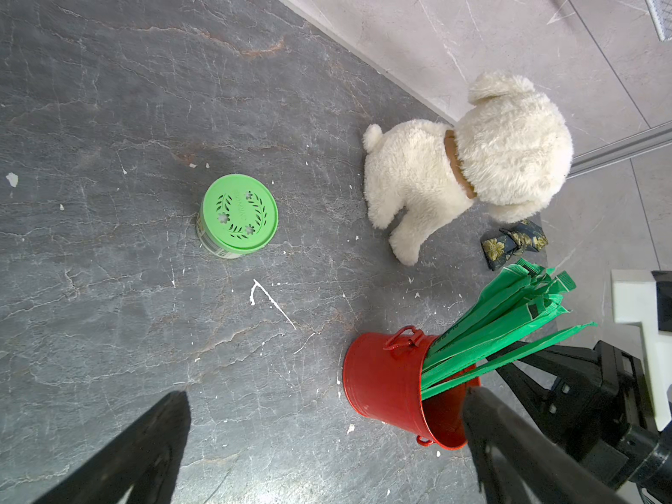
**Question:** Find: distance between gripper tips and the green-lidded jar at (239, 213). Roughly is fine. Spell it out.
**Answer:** Nineteen centimetres.

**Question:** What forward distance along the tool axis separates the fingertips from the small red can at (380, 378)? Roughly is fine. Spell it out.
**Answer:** Fourteen centimetres.

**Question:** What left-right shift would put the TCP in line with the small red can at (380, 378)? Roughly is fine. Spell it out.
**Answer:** Five centimetres to the right.

